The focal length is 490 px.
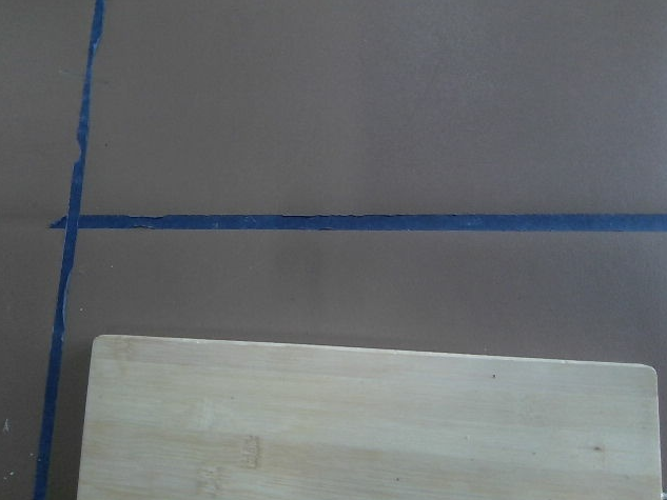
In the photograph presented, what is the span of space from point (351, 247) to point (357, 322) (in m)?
0.048

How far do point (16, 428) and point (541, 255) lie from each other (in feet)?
1.221

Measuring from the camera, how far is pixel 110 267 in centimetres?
34.7

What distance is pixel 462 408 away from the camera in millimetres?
272

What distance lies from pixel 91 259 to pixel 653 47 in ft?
1.297

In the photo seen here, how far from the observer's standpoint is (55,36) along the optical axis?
0.394 meters

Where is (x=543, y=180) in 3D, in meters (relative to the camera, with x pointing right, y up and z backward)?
(0.127, 0.042, -0.295)

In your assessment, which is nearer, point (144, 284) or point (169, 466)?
point (169, 466)

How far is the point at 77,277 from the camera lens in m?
0.351

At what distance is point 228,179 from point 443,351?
0.600ft

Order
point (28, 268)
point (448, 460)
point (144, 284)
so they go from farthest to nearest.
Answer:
point (28, 268) → point (144, 284) → point (448, 460)

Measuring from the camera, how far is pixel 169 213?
1.128ft

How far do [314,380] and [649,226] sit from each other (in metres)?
0.214

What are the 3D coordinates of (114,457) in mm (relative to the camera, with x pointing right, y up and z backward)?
(-139, -132, -308)

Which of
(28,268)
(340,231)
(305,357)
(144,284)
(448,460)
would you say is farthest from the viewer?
(28,268)

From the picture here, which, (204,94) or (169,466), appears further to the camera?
(204,94)

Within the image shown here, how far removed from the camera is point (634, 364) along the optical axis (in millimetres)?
260

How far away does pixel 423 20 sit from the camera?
1.072ft

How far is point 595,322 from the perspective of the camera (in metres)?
0.277

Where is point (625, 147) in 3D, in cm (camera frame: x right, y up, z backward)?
(17.3, 6.1, -28.8)

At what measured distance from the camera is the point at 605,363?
0.861 feet

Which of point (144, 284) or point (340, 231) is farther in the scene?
point (144, 284)

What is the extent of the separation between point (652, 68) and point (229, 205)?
0.279 meters
